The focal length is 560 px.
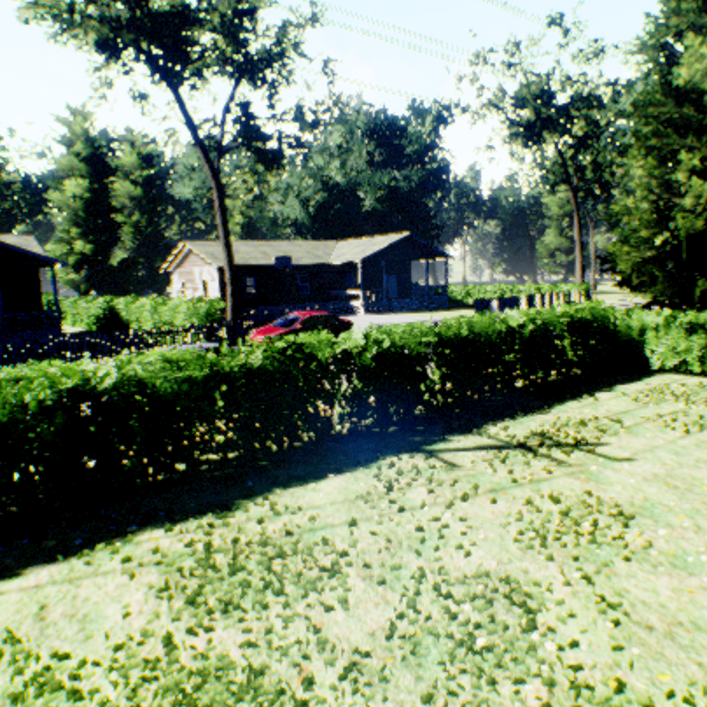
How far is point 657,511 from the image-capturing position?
22.8 feet

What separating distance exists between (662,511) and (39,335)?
3068 centimetres

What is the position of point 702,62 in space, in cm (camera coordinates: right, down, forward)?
(1195, -996, 1834)

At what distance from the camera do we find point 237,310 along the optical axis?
29.7 metres

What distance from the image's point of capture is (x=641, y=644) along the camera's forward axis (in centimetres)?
454

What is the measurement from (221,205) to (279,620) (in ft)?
86.9

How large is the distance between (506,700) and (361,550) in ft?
8.58

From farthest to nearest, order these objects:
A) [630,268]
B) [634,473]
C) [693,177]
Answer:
[630,268]
[693,177]
[634,473]

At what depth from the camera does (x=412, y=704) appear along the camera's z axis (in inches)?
160

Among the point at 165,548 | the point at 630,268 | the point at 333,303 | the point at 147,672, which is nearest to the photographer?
the point at 147,672

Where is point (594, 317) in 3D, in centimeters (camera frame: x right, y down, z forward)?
(701, -105, 1581)

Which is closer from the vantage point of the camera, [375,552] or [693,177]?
[375,552]

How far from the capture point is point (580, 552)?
20.0 ft

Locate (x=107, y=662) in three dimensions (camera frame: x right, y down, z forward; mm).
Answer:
(-2071, 2620, 4915)

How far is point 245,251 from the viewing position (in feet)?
156

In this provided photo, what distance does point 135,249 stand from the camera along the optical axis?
256 feet

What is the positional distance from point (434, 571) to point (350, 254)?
144 ft

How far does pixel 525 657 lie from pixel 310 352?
641cm

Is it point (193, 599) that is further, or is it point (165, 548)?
point (165, 548)

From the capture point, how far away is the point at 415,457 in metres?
9.69

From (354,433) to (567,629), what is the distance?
6.73 meters

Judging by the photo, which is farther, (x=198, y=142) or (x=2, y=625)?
(x=198, y=142)

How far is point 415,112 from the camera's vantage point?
67162 millimetres
